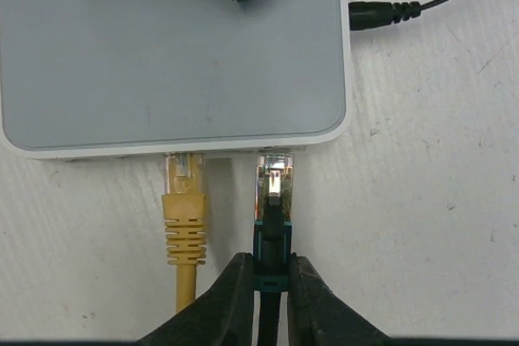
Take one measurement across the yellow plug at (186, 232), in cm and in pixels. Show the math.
True size ~ 1.1 cm
Edge pixels: (167, 232), (205, 232)
Size in the image = 205 - 167 = 38 px
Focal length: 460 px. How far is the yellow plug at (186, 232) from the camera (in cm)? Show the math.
Depth = focal length * true size / size in the image = 460 * 1.1 / 38 = 13.3 cm
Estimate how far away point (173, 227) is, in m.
0.138
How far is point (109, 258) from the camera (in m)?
0.168
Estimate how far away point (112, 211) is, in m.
0.166
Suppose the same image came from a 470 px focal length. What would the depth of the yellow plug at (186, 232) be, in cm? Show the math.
Depth = focal length * true size / size in the image = 470 * 1.1 / 38 = 13.6 cm
